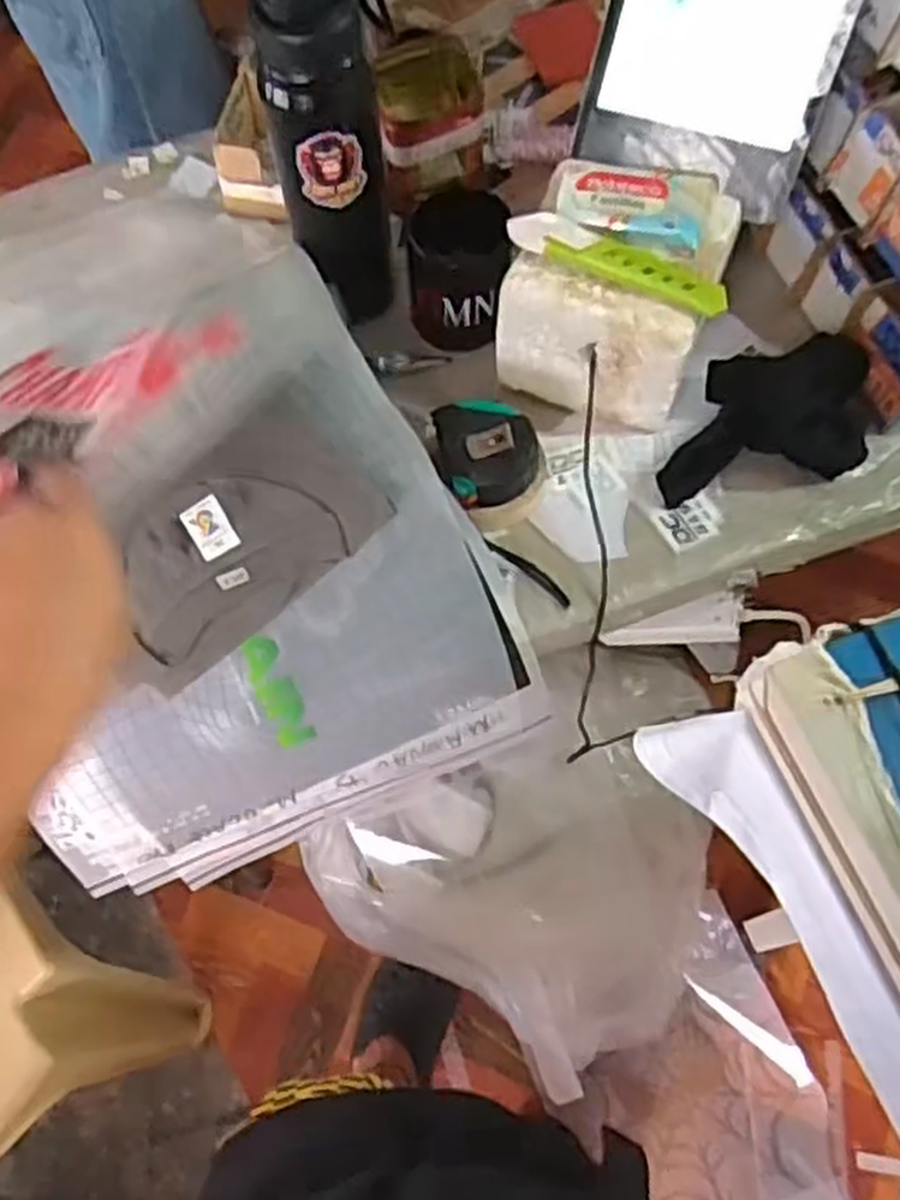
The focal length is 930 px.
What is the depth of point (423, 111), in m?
0.750
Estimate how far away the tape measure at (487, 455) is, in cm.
68.8
